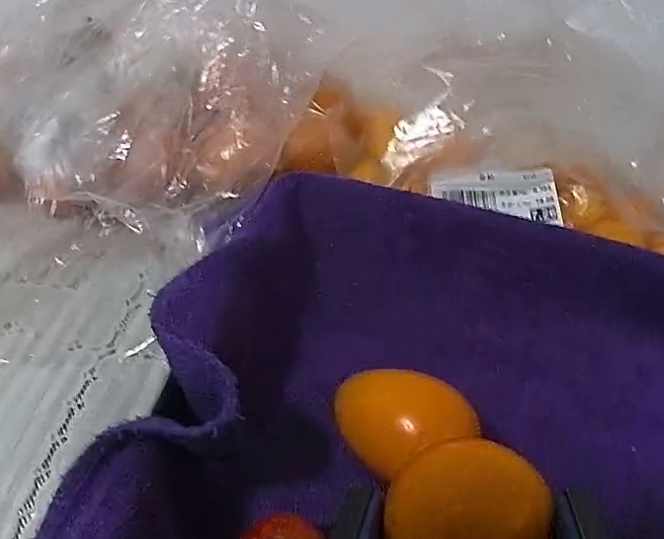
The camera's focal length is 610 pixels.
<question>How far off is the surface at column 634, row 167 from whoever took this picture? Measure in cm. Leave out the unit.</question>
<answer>27.1</answer>
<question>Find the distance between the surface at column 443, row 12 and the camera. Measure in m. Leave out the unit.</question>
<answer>0.282</answer>
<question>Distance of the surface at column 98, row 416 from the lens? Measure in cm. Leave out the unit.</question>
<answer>17.9</answer>
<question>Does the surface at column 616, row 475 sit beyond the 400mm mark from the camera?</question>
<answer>no</answer>
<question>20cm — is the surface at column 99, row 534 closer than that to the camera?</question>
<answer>yes</answer>
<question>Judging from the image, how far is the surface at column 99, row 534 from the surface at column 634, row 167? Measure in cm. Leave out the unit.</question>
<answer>27.5</answer>
